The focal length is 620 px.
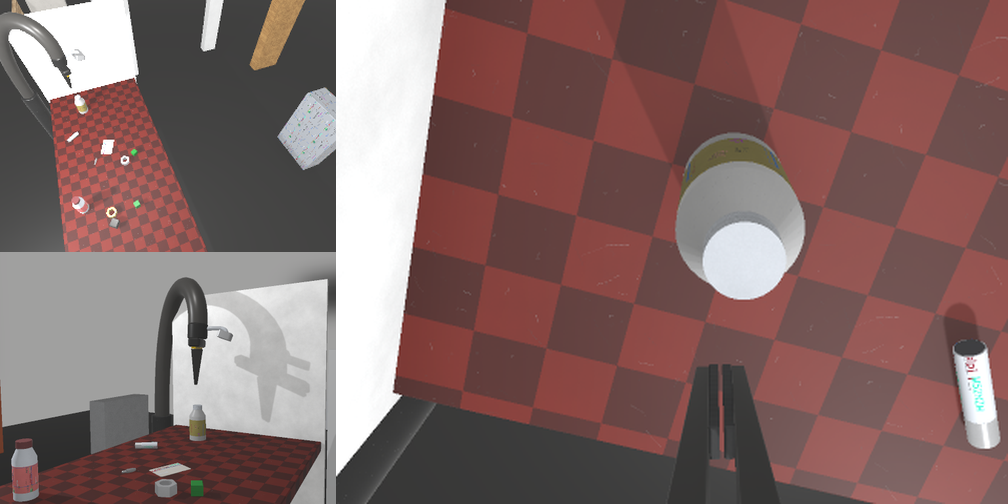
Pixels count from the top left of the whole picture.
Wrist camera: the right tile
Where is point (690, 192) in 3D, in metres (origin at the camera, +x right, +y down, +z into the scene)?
(0.008, -0.024, 0.248)

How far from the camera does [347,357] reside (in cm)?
30.6

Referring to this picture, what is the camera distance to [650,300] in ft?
1.155

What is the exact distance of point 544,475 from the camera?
140.5 centimetres

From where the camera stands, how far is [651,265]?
13.56 inches

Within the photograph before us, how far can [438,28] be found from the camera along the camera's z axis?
30.3 cm

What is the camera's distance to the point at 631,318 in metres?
0.357

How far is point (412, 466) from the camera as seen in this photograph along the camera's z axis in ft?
4.637

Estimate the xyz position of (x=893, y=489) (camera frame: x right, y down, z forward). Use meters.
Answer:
(0.142, 0.152, 0.390)

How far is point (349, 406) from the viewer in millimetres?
324

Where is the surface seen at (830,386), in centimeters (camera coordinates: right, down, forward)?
(9.5, 8.0, 36.6)

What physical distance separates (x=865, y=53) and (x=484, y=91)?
0.189 meters

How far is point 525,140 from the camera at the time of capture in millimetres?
324
